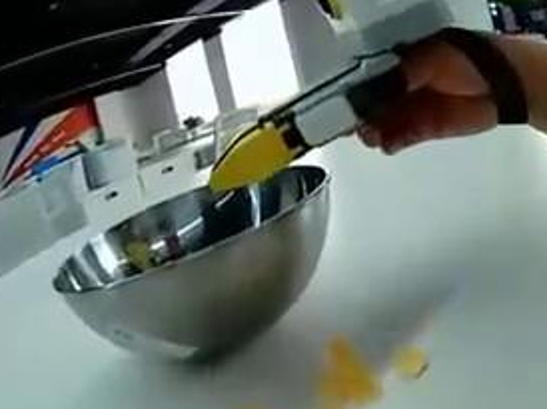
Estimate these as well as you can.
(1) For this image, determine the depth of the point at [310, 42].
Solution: 433.3 centimeters
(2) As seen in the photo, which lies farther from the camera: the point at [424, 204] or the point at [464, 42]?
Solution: The point at [424, 204]
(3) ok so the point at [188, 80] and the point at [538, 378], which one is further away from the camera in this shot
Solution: The point at [188, 80]
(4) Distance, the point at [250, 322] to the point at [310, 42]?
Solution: 450.1 centimeters
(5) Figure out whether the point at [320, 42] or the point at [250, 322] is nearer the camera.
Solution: The point at [250, 322]
